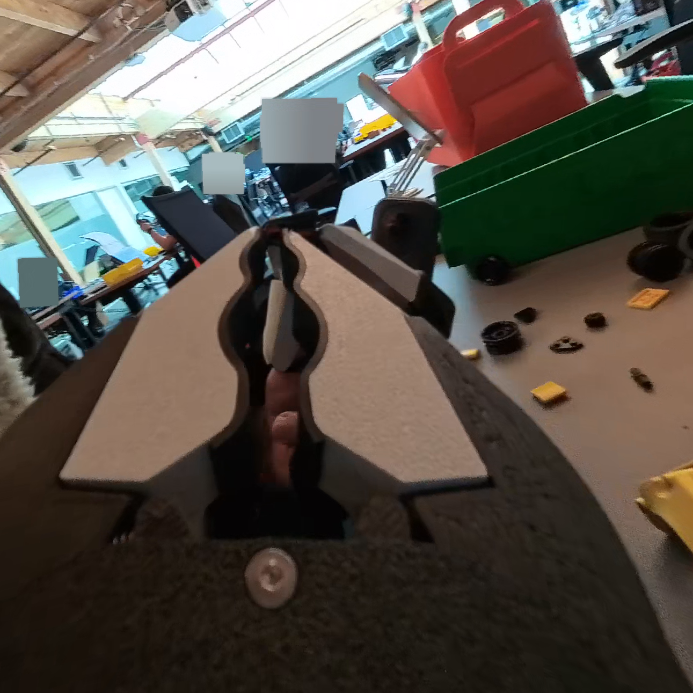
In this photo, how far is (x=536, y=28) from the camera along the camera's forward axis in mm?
869

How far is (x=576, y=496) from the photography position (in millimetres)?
72

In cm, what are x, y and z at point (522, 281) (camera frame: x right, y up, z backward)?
(18.2, 7.7, -49.5)

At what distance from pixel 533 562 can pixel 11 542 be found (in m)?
0.067

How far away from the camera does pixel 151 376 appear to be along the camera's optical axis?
0.254ft

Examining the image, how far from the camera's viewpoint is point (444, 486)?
70 mm

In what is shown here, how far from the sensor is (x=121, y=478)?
63mm

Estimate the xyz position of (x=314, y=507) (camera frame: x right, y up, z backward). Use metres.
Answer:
(-0.025, -0.100, -0.301)

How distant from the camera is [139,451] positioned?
66mm

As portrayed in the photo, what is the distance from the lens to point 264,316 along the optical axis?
26.6 cm

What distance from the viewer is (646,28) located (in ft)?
9.011

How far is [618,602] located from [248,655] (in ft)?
0.142

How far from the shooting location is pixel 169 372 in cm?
7.9

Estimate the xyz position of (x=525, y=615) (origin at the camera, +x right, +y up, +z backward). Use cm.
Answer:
(1.8, -2.8, -5.5)
